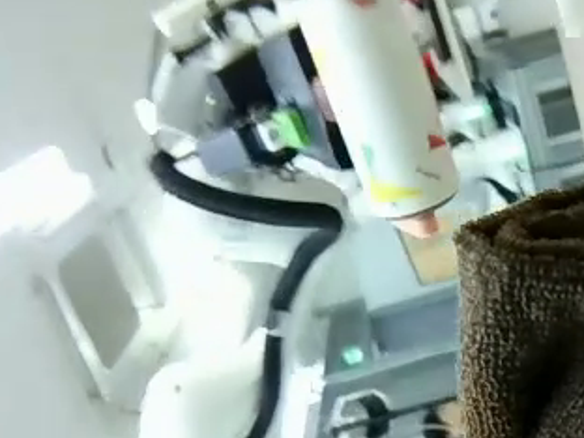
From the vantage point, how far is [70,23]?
3.449 meters

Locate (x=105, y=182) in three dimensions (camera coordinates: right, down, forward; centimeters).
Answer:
(-92.0, -19.4, 330.4)

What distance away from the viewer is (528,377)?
11.6cm

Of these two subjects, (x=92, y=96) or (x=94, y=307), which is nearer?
(x=94, y=307)

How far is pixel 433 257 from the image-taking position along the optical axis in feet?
9.885

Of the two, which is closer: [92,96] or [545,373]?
[545,373]

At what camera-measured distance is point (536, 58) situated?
1.996 m

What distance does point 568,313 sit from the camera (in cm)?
11.1

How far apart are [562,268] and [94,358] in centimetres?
277.0

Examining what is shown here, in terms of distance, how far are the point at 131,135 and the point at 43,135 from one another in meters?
0.868

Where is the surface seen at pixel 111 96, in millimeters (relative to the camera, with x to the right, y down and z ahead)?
(-999, -685, 3660)

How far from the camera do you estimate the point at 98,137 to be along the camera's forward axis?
133.13 inches

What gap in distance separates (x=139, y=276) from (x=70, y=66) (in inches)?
44.32

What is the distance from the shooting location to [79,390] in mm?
2538

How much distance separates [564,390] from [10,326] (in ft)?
8.067

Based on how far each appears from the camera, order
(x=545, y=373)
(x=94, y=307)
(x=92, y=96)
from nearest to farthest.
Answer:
(x=545, y=373), (x=94, y=307), (x=92, y=96)

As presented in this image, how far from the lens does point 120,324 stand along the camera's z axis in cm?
299.0

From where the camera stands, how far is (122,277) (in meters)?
3.138

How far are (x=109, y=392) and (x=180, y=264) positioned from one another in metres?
1.159

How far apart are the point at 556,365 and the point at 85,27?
3.845 meters

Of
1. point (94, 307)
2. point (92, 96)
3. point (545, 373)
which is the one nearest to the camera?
point (545, 373)

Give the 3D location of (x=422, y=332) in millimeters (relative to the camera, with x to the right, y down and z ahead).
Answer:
(1158, 1007, 5977)
